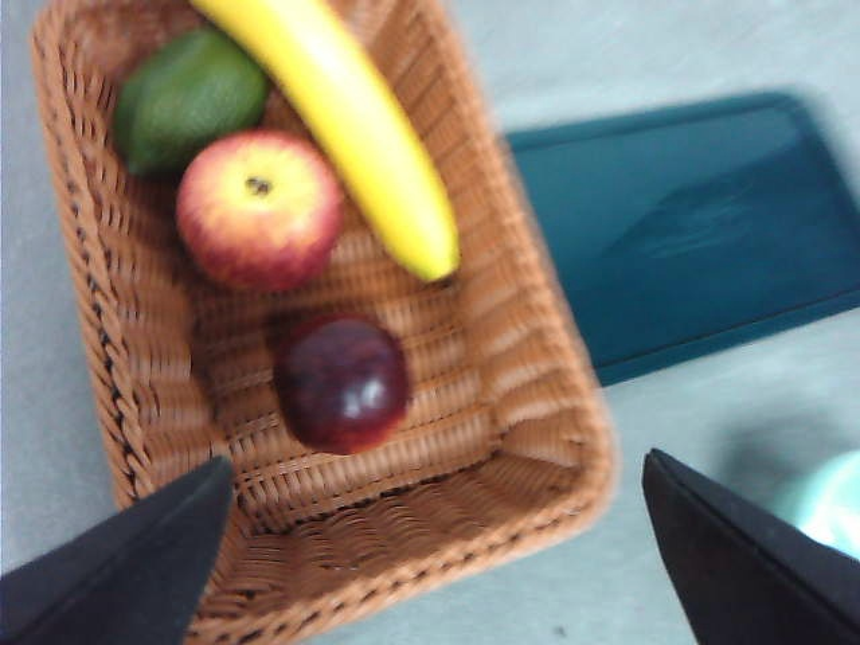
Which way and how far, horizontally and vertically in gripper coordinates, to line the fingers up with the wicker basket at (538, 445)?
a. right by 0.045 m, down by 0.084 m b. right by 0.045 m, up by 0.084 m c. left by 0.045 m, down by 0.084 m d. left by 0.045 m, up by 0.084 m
a. right by 0.045 m, down by 0.084 m
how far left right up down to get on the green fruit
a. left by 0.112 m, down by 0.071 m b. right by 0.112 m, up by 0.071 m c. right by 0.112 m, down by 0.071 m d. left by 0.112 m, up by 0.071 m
d. left by 0.112 m, up by 0.071 m
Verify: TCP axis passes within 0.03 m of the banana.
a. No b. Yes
a. No
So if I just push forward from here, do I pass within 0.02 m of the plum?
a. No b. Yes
a. No
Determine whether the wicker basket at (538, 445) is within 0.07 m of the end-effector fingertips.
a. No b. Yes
a. No
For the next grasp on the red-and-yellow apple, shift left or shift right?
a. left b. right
a. left
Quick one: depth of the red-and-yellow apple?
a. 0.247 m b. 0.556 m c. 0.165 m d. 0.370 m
a. 0.247 m
